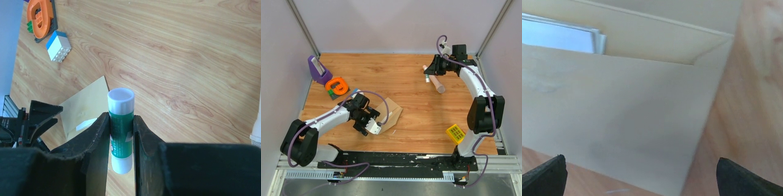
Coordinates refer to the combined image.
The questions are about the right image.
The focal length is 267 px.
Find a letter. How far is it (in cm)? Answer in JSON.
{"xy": [532, 31], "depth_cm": 15.1}
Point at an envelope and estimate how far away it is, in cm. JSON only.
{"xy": [563, 117], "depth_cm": 17.6}
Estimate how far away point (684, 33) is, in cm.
12.8
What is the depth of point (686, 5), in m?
0.121
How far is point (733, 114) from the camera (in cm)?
14.0
